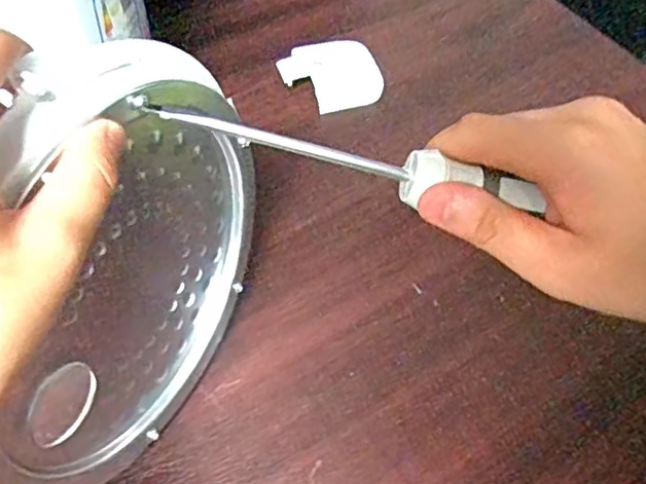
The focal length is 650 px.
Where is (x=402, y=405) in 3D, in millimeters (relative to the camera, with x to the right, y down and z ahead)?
(46, 93, 371)

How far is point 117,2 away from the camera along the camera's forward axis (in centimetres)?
35.7

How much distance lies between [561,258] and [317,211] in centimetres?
24.3

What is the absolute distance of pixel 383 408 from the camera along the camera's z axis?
371mm

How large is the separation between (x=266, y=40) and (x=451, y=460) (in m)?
0.394

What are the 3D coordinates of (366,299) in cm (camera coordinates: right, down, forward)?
(2.8, 3.7, 41.6)

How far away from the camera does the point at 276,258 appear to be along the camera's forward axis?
427 millimetres

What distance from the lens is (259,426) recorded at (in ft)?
1.193

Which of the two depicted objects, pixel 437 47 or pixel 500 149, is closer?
pixel 500 149

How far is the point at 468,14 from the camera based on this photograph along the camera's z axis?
59.9 cm

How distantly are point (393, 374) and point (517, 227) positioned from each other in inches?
6.94

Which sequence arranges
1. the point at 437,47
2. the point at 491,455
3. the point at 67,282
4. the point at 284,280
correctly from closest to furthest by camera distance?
the point at 67,282, the point at 491,455, the point at 284,280, the point at 437,47

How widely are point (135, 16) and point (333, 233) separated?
0.602 feet

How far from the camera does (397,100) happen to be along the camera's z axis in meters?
0.553

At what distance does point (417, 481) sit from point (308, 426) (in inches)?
2.59

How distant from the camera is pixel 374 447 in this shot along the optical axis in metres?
0.357

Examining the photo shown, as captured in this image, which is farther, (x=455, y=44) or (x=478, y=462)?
(x=455, y=44)

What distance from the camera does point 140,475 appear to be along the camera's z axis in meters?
0.341

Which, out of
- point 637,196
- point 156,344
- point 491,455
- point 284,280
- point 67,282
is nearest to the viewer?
point 67,282

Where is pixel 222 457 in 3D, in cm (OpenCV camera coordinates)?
(-5.4, 11.6, 35.0)

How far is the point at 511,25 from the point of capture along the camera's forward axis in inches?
23.40

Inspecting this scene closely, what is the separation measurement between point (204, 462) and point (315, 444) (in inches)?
2.39

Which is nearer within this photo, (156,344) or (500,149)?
(500,149)
